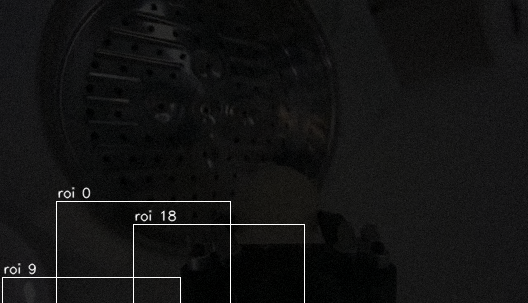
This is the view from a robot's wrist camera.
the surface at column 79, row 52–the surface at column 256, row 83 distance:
191mm
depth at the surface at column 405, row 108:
688mm
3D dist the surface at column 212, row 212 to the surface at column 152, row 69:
178mm
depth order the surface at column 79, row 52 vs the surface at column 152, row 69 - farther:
The surface at column 152, row 69
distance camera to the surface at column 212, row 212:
337mm
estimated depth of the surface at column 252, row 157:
355mm
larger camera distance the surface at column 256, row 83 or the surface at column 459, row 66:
The surface at column 459, row 66
